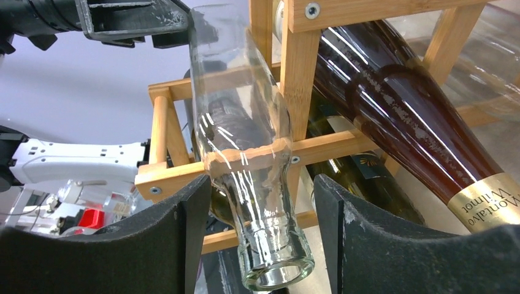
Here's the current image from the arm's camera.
(1) how far in front of the tool tip is the rack @ x=159, y=180, along the approach
Solution: 0.017 m.
(2) left or right to line up w/ the yellow label @ x=484, y=204?
Solution: Right.
(3) The rack @ x=159, y=180 sideways from the fingers: how far?
Solution: 0.071 m left.
